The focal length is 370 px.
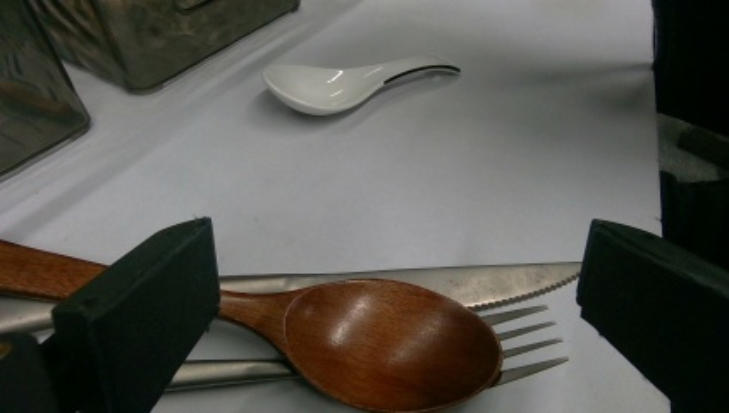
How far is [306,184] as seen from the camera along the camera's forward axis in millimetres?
171

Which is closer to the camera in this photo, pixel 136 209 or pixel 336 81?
pixel 136 209

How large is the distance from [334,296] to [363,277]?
0.041 ft

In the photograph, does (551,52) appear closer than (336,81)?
No

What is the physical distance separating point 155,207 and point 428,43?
8.49 inches

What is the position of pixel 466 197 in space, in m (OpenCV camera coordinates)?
(0.049, -0.005, 0.179)

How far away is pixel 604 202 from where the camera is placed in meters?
0.189

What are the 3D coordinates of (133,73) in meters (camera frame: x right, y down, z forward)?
(-0.117, -0.067, 0.187)

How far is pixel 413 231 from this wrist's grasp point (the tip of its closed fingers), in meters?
0.049

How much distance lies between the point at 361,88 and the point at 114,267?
168mm

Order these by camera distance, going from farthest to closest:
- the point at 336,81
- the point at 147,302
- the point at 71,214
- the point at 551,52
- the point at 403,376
the point at 551,52, the point at 336,81, the point at 71,214, the point at 403,376, the point at 147,302

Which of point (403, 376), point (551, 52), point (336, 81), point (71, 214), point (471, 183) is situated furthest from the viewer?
point (551, 52)

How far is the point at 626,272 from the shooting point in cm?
6.7

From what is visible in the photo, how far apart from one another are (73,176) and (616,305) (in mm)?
196

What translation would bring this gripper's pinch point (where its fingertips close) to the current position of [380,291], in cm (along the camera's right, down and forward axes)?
(-0.4, 2.1, 1.2)

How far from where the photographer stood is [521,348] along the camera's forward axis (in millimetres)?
133

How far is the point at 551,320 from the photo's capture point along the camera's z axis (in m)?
0.141

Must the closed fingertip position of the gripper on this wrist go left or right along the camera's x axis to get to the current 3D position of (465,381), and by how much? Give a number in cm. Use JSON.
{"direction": "right", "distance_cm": 1.9}

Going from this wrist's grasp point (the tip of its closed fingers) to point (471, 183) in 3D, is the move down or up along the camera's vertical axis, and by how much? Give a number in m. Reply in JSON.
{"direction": "up", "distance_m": 0.019}

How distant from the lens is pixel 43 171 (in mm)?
158

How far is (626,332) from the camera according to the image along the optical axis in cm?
6.9

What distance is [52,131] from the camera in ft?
0.531

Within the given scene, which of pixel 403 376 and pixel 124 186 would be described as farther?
pixel 124 186

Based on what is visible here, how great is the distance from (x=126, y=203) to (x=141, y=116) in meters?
0.058

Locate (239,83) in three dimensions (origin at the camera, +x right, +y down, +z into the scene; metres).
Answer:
(-0.072, -0.071, 0.213)

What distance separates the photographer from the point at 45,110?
0.156 m

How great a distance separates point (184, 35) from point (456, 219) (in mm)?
172
